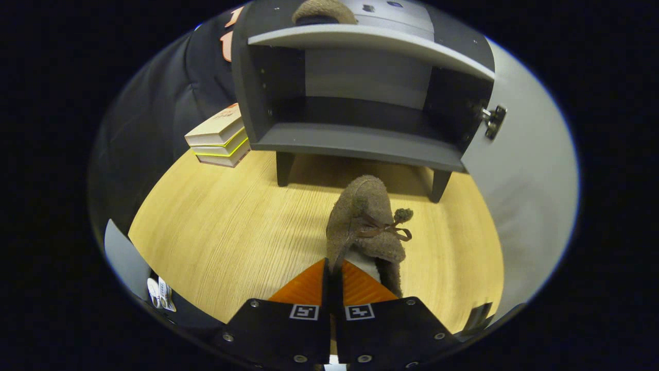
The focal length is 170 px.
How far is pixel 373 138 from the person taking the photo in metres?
0.21

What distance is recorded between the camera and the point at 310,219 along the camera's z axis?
0.25m

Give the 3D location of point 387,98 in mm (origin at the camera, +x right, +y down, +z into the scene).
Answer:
(127, -255, 326)

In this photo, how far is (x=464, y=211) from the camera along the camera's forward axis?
0.834ft

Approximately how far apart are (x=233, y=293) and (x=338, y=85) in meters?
0.49

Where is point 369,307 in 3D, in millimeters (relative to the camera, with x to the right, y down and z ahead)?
(18, 68, 65)

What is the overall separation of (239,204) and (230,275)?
0.464 ft

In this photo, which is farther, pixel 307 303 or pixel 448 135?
pixel 448 135

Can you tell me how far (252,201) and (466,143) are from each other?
0.36 m

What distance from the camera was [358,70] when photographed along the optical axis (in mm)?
276

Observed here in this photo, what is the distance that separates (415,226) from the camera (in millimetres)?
237

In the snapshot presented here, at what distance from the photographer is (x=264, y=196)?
277mm

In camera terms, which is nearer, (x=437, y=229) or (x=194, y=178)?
(x=437, y=229)

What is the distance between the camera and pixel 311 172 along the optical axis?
316 millimetres

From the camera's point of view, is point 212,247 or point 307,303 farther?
point 212,247

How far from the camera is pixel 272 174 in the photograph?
0.32 meters

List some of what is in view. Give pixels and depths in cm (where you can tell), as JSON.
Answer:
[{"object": "shoe cabinet", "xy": [360, 87], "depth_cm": 31.4}, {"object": "brown fuzzy shoe", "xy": [366, 221]}, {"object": "wooden desk", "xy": [216, 232], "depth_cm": 22.6}, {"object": "cabinet door", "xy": [525, 165]}]

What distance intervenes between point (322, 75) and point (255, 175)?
0.981 feet
